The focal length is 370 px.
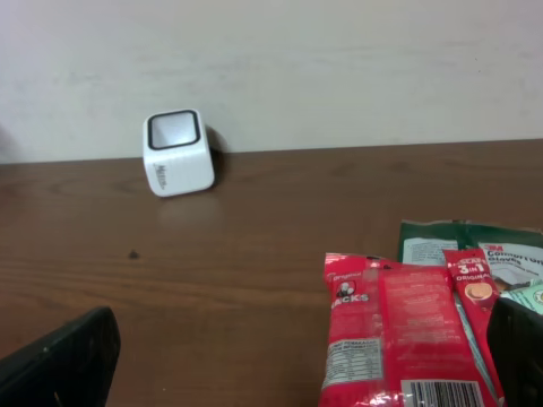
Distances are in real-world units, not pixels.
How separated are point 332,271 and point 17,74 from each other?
2.003ft

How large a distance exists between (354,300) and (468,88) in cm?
41.2

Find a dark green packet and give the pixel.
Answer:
(484, 244)

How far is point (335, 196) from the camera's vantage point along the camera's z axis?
475 mm

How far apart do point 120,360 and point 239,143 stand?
0.399 metres

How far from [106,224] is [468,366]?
0.432m

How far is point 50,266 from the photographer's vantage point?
1.384ft

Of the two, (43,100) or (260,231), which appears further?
(43,100)

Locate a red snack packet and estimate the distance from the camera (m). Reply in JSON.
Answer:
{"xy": [402, 332], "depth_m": 0.239}

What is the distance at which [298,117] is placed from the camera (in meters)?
0.582

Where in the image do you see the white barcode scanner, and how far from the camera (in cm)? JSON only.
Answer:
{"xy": [178, 153], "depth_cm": 49.1}

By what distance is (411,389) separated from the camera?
0.207 meters

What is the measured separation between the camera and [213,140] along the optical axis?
0.626 metres

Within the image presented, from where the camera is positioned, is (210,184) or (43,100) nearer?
(210,184)

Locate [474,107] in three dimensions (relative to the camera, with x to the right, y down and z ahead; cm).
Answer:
(30.7, -14.5, 53.1)

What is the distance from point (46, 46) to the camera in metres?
0.583

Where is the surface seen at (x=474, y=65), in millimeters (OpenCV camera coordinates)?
(289, -198, 500)

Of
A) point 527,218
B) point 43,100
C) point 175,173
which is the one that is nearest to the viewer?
point 527,218

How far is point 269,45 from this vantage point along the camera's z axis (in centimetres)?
53.1

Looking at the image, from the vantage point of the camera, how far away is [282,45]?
1.733 feet
